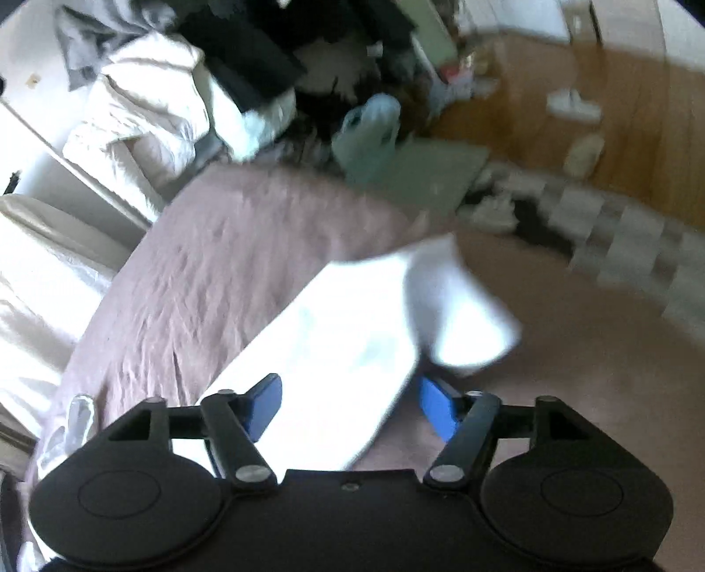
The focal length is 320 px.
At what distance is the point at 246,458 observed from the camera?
60 millimetres

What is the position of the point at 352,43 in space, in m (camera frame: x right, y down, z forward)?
(0.002, -1.010, 0.993)

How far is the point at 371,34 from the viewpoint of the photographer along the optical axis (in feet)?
3.28

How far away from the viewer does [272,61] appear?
75.7 cm

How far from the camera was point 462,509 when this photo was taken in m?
0.05

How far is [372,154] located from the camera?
107.3 cm

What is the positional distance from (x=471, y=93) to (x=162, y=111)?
4.201ft

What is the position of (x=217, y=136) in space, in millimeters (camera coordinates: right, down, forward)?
(-423, -512, 867)

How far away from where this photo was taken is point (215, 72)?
2.246 feet

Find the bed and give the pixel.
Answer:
(229, 263)

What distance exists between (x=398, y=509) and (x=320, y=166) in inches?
44.58

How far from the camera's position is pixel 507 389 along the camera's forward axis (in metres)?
0.16

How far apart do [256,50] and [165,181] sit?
489 mm

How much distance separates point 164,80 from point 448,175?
2.966 ft

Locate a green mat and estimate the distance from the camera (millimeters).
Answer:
(422, 172), 1016 millimeters

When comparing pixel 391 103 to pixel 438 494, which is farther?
pixel 391 103

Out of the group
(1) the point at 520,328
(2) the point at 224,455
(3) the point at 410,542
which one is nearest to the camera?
(3) the point at 410,542

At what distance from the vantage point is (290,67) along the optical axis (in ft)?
2.63

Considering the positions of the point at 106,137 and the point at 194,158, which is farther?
the point at 194,158
